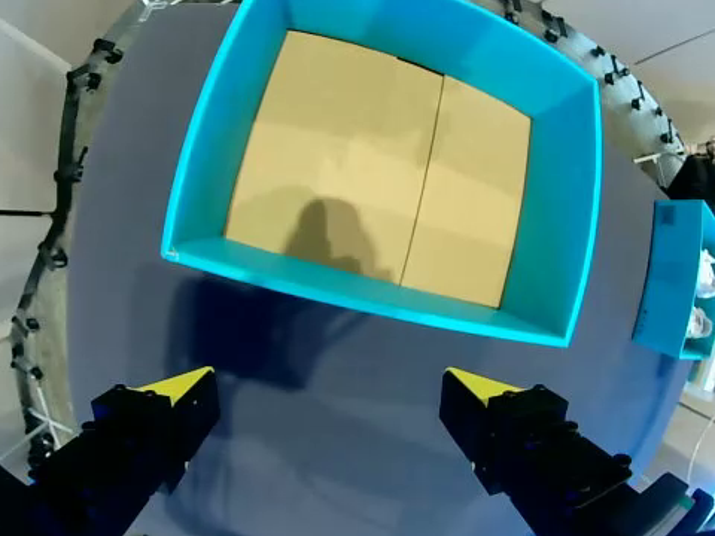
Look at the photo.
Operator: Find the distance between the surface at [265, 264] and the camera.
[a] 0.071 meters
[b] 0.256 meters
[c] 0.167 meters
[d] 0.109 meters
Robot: [b] 0.256 meters
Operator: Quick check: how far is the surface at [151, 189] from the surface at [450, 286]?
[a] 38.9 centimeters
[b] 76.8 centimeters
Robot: [a] 38.9 centimeters
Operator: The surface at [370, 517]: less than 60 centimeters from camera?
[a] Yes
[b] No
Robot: [a] Yes
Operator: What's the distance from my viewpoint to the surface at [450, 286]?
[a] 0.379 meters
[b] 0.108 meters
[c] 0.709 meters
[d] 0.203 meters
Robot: [a] 0.379 meters
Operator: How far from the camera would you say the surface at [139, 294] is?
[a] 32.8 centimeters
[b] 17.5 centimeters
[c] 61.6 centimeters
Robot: [a] 32.8 centimeters
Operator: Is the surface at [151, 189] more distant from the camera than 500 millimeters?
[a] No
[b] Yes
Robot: [a] No
